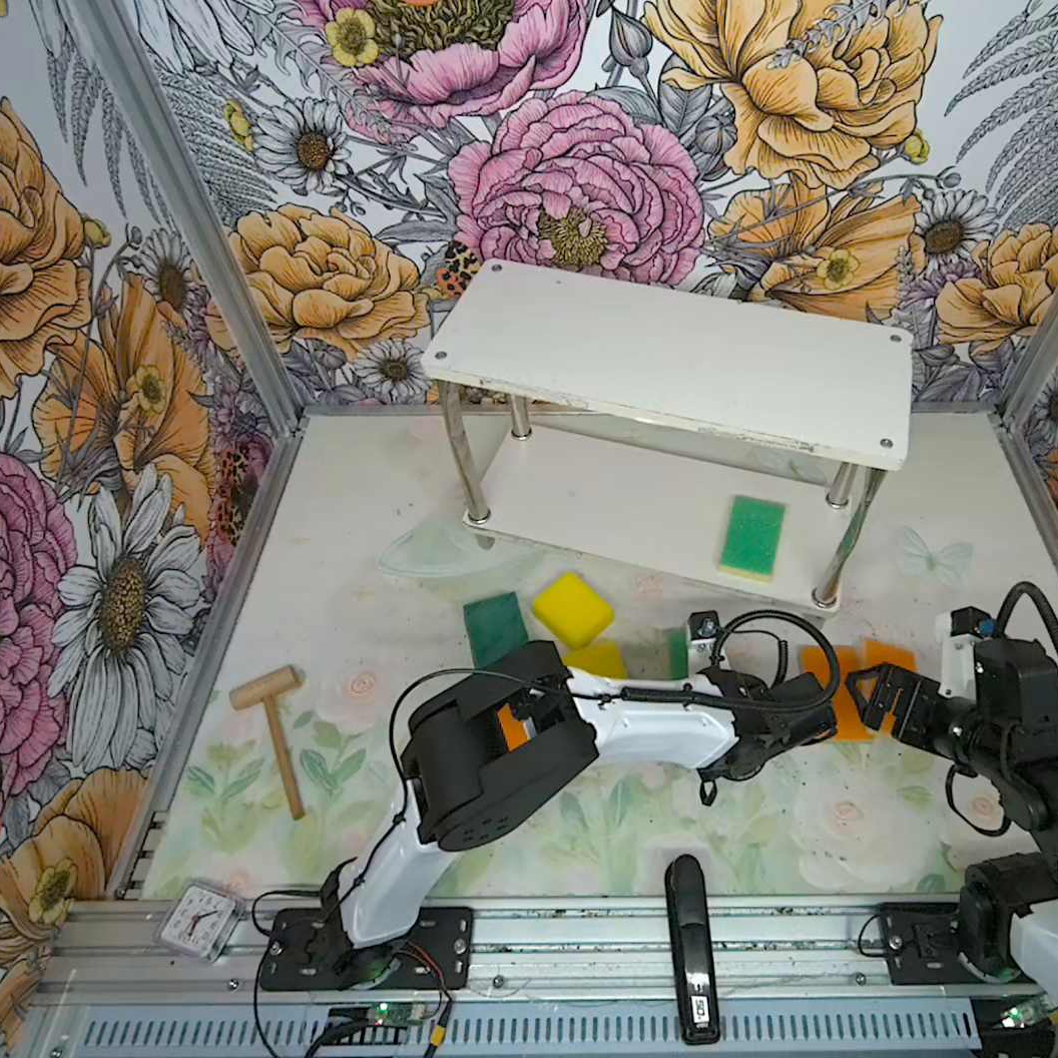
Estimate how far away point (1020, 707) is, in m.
0.618
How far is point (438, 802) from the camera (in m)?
0.497
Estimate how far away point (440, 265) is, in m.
1.087
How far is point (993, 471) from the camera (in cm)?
119.3
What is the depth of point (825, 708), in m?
0.718
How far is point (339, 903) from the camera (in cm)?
63.6
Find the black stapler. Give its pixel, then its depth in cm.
(685, 880), 76.4 cm
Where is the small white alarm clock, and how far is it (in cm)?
(201, 920), 75.4 cm
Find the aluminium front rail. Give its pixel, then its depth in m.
(337, 983), 0.662 m
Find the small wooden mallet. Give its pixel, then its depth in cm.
(247, 691), 91.0 cm
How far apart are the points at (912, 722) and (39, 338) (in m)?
0.925
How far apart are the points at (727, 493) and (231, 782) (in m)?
0.698
